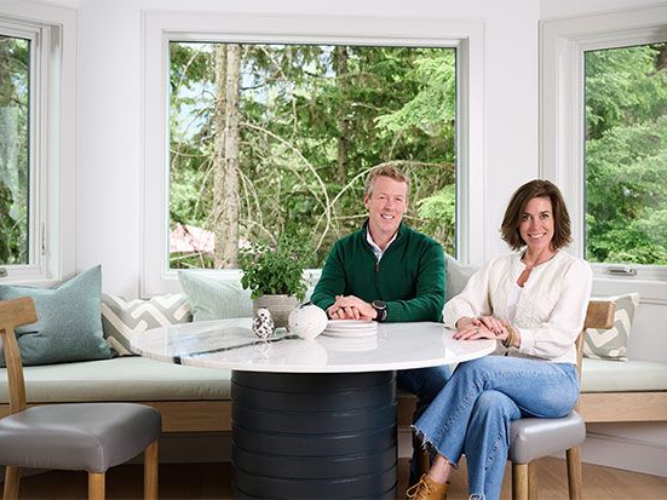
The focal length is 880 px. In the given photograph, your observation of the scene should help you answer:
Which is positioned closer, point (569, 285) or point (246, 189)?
point (569, 285)

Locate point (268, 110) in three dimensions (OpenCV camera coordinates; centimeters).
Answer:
(-35, -75, 470)

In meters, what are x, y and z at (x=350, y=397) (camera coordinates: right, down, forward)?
(0.05, 0.45, 2.69)

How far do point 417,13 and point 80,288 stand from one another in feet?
7.19

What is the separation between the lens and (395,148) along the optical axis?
477 cm

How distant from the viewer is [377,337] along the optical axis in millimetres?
3022

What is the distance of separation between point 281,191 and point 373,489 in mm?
2277

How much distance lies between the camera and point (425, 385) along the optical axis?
355cm

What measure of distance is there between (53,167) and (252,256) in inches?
64.7

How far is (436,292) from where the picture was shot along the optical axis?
3512mm

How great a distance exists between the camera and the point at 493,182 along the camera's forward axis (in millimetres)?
4598

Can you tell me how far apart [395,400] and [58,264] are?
212 centimetres

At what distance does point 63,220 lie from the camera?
168 inches

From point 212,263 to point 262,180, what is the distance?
20.2 inches

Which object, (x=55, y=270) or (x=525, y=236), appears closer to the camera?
(x=525, y=236)

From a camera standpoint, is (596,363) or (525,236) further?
(596,363)

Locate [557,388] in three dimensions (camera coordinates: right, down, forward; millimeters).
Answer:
(763, 470, 2991)

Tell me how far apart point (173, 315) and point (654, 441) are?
236 cm

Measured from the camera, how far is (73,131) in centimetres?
430

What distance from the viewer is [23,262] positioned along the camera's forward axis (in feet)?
14.2

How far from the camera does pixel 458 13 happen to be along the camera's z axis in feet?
15.0
